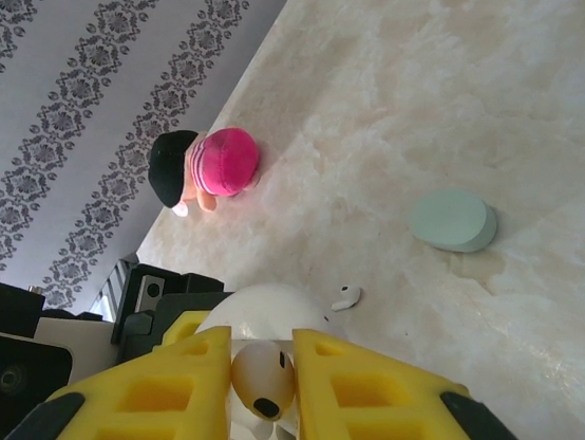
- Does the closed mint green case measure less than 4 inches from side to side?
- Yes
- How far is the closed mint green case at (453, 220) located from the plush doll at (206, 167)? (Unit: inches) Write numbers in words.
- Twelve inches
